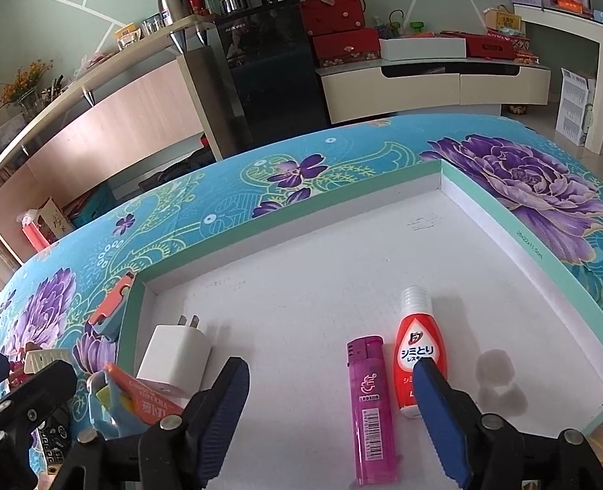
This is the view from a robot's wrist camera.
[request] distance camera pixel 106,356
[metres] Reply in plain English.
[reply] Relative to the camera, pixel 106,356 sits at a depth of 0.223 metres.
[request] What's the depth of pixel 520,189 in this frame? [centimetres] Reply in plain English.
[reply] Seen from the camera, pixel 520,189 lies at a depth of 23.0 centimetres.
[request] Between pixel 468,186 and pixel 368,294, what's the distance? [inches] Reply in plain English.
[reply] The distance separating pixel 468,186 and pixel 368,294 is roughly 4.9 inches.
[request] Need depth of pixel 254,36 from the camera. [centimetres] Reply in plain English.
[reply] The distance from the camera to pixel 254,36 is 94.3 centimetres.
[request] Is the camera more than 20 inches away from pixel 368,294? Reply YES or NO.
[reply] NO
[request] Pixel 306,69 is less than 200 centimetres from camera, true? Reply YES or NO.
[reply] YES
